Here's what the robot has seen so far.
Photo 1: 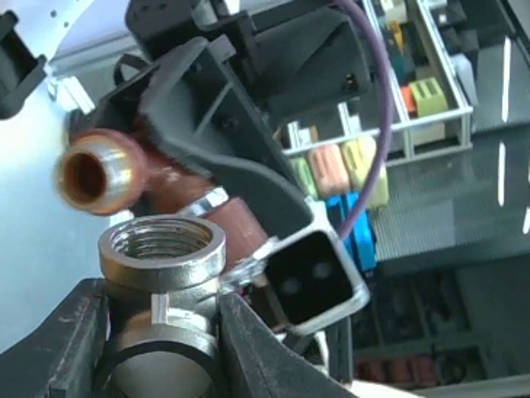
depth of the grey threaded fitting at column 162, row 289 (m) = 0.12
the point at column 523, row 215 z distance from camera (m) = 4.40
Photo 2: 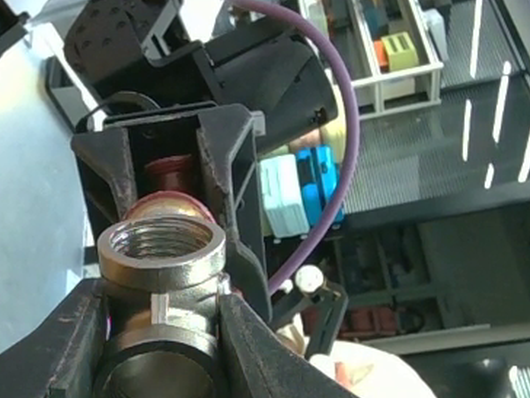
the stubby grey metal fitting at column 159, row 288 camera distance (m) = 0.12
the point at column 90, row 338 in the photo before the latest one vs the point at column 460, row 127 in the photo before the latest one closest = point at column 90, row 338 in the photo before the latest one
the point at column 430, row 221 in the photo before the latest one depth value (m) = 4.55
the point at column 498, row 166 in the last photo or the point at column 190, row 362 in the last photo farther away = point at column 498, row 166 in the last photo
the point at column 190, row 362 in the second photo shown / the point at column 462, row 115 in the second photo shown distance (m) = 4.75
